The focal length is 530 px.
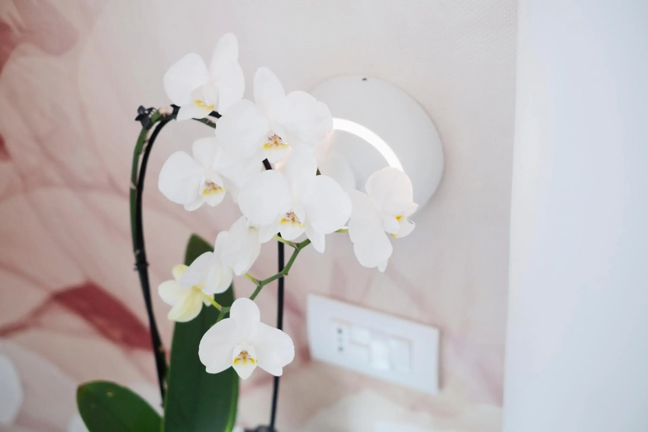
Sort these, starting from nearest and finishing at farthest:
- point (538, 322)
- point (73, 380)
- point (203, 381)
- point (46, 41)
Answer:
point (538, 322), point (203, 381), point (46, 41), point (73, 380)

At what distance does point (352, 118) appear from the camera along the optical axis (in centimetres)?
61

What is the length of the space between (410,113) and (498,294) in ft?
0.87

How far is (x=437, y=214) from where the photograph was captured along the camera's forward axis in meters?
0.69

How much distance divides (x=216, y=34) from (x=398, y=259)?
1.30ft

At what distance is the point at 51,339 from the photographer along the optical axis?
1.18 metres

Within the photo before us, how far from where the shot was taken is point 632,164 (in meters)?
0.33

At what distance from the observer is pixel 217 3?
697 mm

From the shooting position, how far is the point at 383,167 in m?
0.61

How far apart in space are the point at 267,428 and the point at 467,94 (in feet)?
2.00

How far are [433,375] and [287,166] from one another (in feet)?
1.57

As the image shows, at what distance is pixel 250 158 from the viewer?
0.46 meters

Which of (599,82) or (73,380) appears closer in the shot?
(599,82)

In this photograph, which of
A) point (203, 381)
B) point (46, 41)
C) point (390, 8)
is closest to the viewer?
point (390, 8)

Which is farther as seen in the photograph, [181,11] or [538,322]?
[181,11]

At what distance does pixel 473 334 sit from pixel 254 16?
1.70 ft

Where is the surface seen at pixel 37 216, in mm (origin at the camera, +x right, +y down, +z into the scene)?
(-577, 2, 1069)

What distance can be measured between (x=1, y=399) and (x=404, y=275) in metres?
1.07

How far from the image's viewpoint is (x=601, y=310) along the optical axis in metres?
0.37

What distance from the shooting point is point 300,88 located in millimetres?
701

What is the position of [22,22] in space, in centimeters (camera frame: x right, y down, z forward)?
(-48, -31, 84)

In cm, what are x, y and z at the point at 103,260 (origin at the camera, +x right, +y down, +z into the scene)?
(-44, 9, 106)
